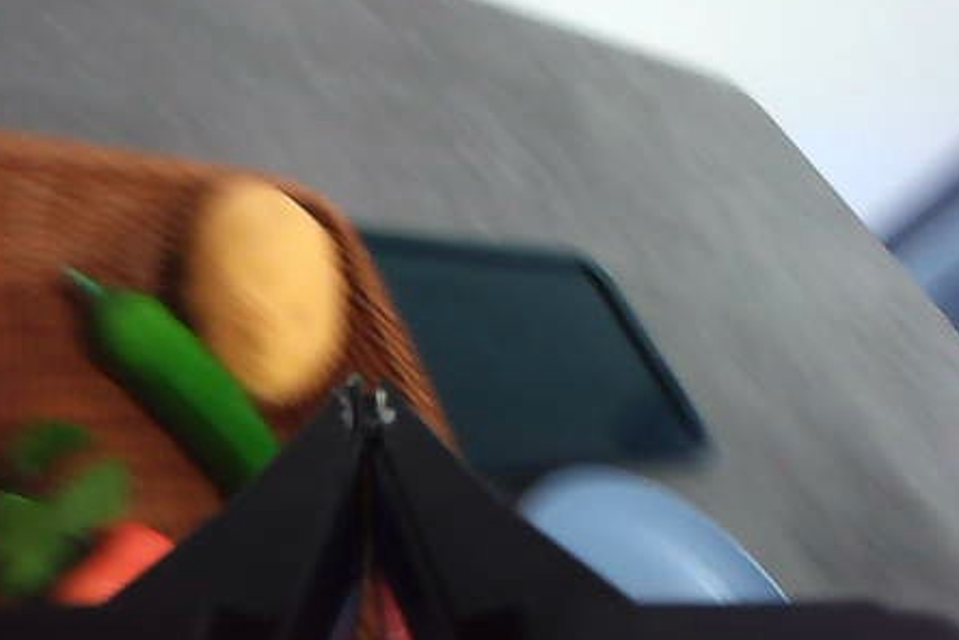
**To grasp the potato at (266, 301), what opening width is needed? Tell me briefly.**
The width across the potato at (266, 301) works out to 8.3 cm.

